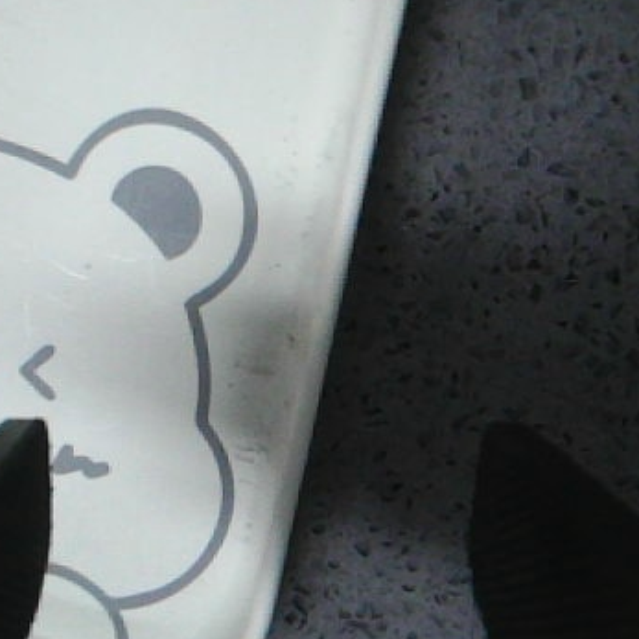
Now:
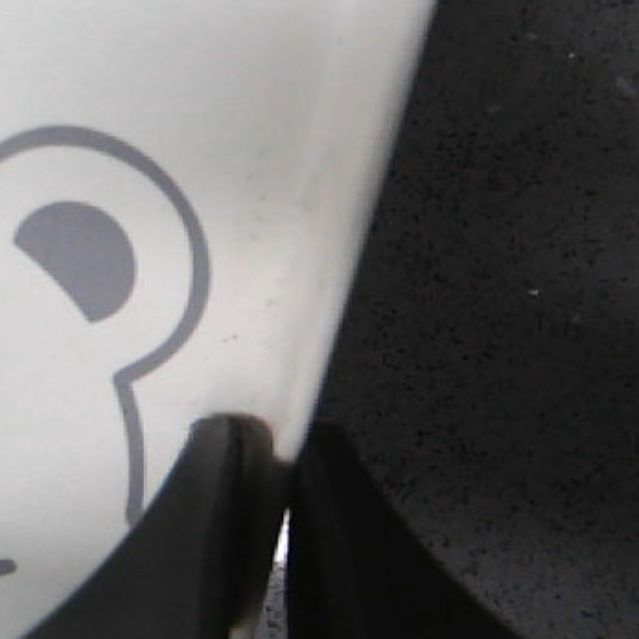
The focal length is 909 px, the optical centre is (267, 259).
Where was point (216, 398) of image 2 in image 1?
moved
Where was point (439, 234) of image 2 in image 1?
[604, 296]
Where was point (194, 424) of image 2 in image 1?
moved
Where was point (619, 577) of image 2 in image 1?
out of view
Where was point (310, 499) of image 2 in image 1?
on the gripper
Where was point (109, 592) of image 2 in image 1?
on the gripper
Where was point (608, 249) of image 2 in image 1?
out of view
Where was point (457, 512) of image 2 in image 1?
out of view
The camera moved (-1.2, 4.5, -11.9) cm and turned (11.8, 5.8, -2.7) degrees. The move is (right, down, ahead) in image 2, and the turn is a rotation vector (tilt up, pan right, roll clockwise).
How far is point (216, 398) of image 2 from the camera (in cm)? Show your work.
Match in image 1: it moved, so can't triangulate
Depth by eye ≈ 11.5 cm
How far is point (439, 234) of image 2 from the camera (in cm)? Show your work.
Match in image 1: (604, 296)
Lens distortion: small
With the camera's turn undone = (604, 296) rotated by (-11.8, -5.8, 2.7) degrees = (505, 498)
Shift in y = 498 − 234 = 264 px
Pixels from centre = 498 − 259 = 239 px
Depth = (focal length × move down − pixels from centre × move ahead) ÷ shift = (909 × 4.5 − 239 × (-11.9)) ÷ 264 = (4090.5 − (-2844.1)) ÷ 264 = 6934.6 ÷ 264 = 26.3 cm
